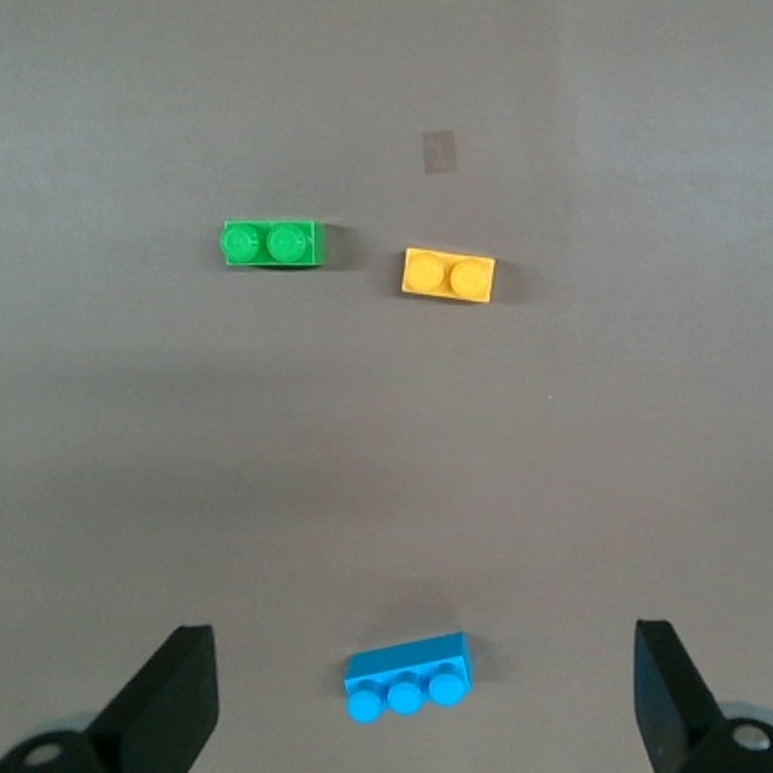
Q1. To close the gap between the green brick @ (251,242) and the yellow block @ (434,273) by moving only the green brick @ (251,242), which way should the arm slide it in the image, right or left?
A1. right

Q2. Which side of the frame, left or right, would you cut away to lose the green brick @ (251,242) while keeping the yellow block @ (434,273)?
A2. left

